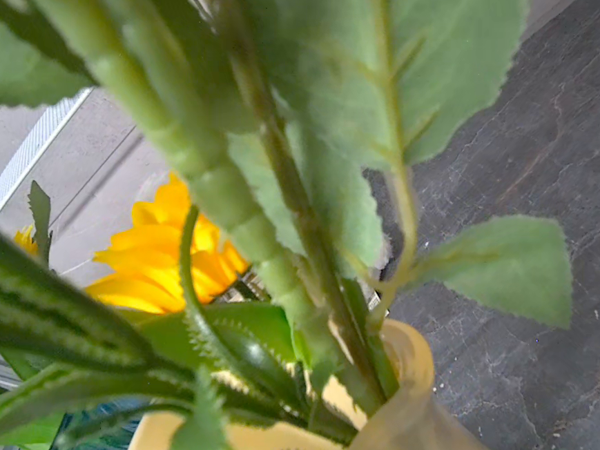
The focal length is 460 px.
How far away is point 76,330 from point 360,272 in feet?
0.152

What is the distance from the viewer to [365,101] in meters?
0.070

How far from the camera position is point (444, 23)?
0.062m

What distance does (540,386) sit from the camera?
0.297m

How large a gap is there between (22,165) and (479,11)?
65.9 centimetres

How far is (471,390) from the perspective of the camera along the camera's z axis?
33.9 centimetres

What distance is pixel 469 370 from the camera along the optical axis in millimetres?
348

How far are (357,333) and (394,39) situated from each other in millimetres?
60

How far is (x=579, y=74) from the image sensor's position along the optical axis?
0.383 meters

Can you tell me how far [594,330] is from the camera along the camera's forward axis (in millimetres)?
284

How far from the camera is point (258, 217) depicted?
72 mm

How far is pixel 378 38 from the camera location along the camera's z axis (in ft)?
0.211

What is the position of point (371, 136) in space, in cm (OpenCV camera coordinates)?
(1.2, -1.3, 7.3)

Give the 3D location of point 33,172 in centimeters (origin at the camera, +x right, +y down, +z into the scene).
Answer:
(-32.0, -6.3, 64.3)

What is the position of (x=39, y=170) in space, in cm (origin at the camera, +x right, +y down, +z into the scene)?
(-31.4, -6.5, 64.4)
